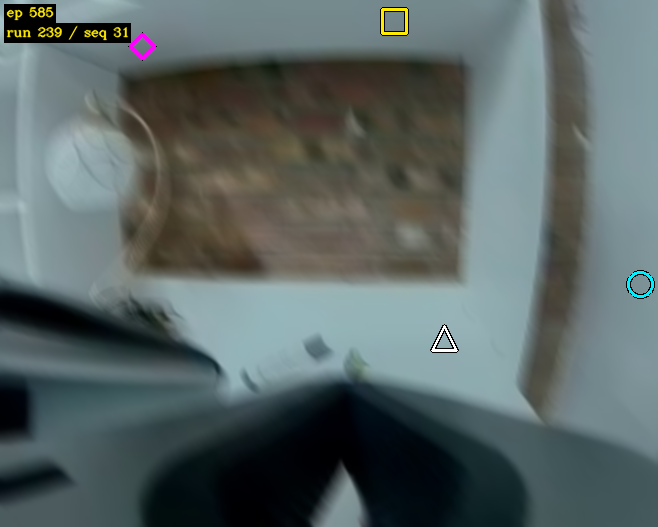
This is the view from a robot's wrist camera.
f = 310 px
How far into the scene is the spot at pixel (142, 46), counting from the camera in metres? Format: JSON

{"value_m": 0.42}

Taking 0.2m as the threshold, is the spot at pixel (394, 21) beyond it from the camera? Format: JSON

{"value": true}

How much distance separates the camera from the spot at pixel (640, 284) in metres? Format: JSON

{"value_m": 0.43}

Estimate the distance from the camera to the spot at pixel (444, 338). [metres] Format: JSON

{"value_m": 0.53}

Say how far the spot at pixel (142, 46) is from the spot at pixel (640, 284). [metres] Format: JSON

{"value_m": 0.98}

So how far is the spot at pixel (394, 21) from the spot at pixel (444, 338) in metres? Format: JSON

{"value_m": 0.52}

